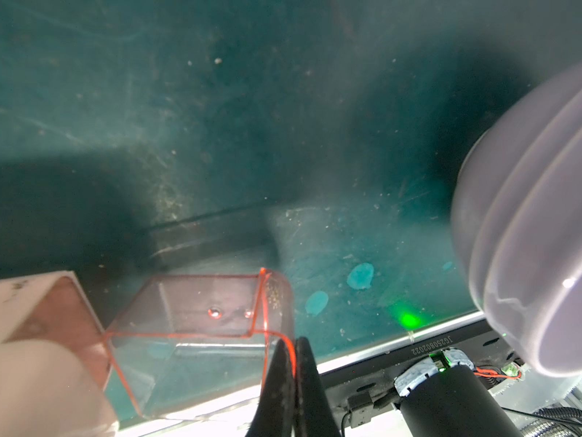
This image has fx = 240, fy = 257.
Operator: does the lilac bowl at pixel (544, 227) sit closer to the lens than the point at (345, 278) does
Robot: yes
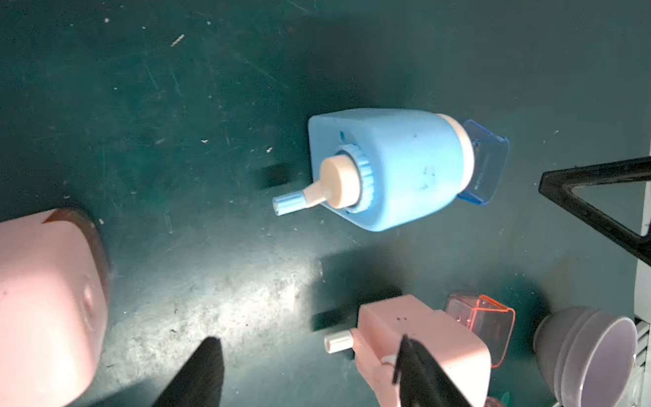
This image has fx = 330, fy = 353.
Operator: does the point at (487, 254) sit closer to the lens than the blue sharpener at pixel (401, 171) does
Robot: no
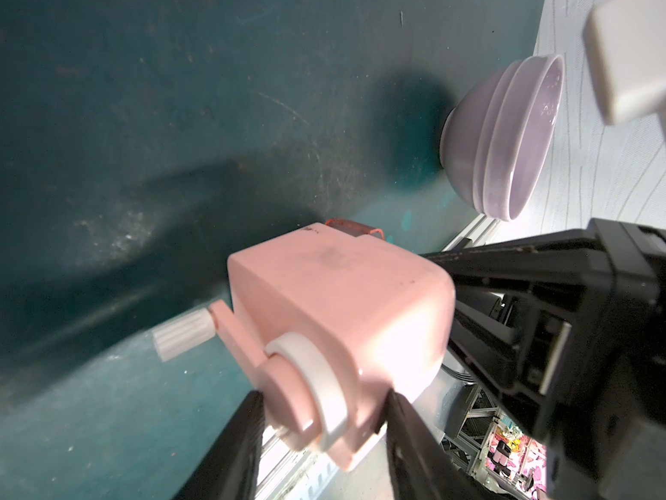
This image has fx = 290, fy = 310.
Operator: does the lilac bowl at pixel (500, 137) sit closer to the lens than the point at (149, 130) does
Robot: no
